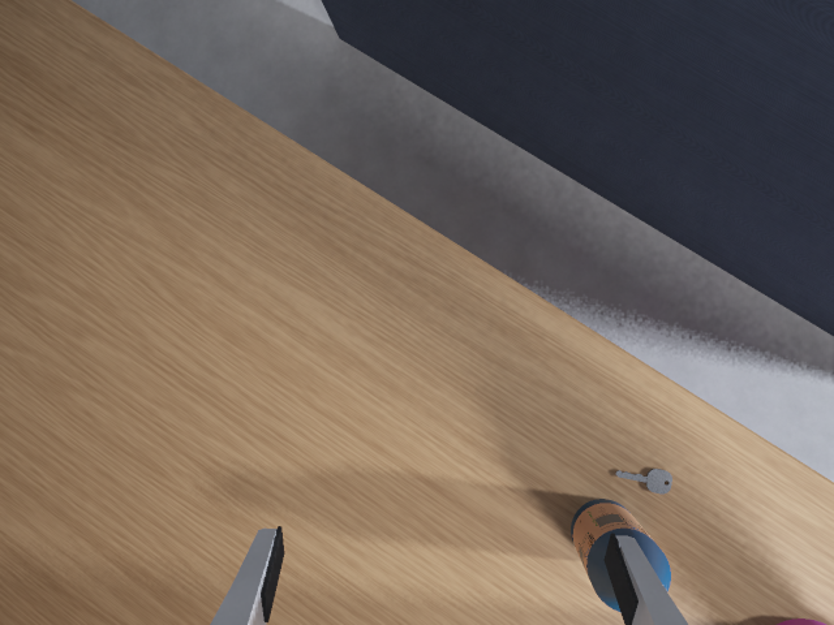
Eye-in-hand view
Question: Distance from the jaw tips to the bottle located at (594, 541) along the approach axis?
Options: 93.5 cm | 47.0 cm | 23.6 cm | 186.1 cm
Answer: 23.6 cm

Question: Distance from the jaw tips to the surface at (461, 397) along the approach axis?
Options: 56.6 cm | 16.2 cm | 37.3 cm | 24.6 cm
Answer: 37.3 cm

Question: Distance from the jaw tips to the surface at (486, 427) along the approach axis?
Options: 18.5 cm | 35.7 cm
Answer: 35.7 cm

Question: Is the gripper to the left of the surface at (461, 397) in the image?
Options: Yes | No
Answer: Yes

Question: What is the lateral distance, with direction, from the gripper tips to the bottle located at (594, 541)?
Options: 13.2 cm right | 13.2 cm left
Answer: 13.2 cm right

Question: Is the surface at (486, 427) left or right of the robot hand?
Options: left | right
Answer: right

